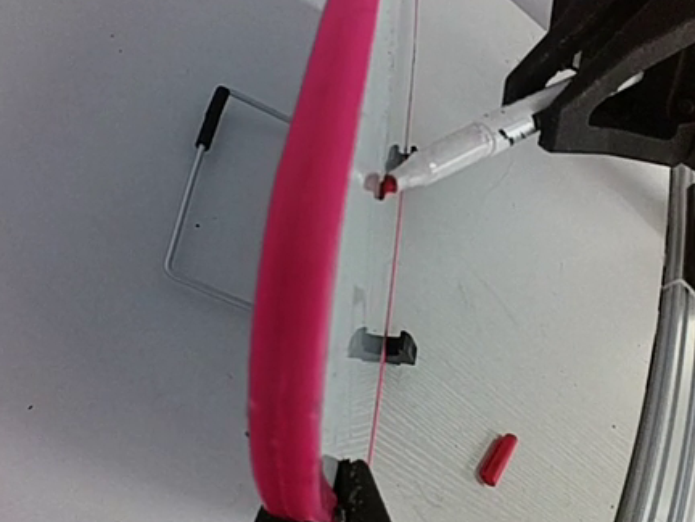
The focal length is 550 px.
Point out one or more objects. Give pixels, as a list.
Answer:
- thin wire stand (213, 118)

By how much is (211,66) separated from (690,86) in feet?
1.158

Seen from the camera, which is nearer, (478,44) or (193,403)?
(193,403)

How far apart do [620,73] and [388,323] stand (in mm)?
273

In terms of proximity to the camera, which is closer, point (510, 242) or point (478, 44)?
point (510, 242)

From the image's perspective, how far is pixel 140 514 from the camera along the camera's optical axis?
0.262 metres

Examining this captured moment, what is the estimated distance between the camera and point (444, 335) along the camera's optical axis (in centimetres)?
39.9

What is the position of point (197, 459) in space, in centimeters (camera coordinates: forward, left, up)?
(28.9, 8.3, -11.4)

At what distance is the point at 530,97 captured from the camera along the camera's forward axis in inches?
5.24

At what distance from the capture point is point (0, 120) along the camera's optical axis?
1.014ft

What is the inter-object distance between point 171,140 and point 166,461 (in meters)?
0.214

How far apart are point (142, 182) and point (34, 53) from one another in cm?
13.8

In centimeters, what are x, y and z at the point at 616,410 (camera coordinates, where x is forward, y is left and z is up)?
(45.0, -24.5, -14.0)

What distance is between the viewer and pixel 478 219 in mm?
465

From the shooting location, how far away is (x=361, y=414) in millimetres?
344

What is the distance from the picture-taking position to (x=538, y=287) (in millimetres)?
465

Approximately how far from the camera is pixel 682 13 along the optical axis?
12.9 centimetres

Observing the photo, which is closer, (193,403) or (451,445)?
(193,403)
